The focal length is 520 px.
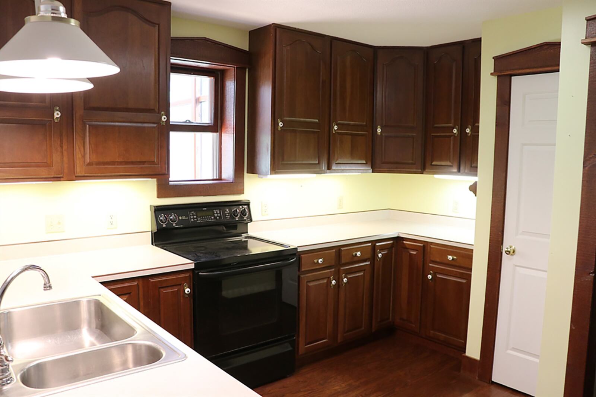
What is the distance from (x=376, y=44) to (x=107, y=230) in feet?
8.01

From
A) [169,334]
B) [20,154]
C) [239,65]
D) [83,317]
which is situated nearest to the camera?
[169,334]

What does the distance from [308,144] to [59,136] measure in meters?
1.68

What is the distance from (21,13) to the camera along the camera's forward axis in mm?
2465

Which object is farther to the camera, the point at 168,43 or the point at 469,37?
the point at 469,37

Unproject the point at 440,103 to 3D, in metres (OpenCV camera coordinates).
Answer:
(1.11, -0.74, 4.02)

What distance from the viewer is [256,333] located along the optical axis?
3201 mm

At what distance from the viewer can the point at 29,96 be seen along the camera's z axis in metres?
2.54

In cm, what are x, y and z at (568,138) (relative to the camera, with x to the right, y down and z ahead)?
(113, -25, 216)

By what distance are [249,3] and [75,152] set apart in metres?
1.29

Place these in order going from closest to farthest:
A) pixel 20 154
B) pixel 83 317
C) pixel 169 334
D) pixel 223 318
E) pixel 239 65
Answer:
pixel 169 334, pixel 83 317, pixel 20 154, pixel 223 318, pixel 239 65

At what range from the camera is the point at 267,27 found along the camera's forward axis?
3.49 m

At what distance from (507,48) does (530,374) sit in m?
2.03

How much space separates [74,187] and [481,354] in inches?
110

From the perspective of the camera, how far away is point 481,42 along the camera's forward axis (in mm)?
3668

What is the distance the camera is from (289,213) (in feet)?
13.4

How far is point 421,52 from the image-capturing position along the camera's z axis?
13.4 feet

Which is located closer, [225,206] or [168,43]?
[168,43]

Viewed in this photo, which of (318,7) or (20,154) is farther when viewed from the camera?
(318,7)

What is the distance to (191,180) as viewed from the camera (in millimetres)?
3604

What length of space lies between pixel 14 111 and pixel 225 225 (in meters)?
1.54

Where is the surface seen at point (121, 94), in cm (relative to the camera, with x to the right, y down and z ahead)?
(-97, -57, 283)

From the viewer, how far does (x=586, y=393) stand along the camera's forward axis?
211 centimetres
